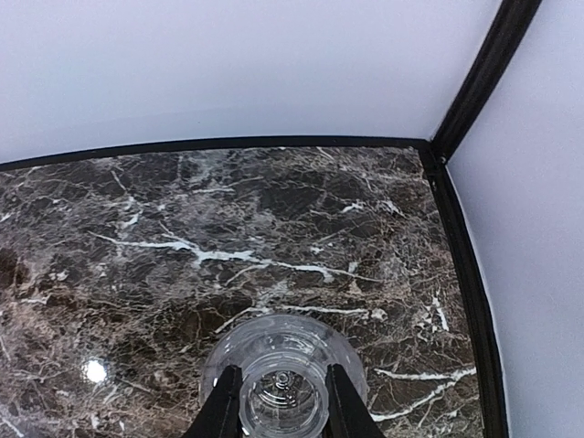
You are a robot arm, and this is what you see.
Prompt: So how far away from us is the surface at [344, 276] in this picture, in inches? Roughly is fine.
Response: 12 in.

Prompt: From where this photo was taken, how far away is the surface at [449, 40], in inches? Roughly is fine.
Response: 12 in.

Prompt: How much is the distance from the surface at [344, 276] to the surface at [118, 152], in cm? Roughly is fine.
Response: 33 cm.

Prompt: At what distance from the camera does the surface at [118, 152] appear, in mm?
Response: 376 mm.

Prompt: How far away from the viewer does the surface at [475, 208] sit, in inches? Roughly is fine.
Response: 15 in.

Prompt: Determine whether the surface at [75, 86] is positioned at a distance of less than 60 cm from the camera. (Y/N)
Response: Y.

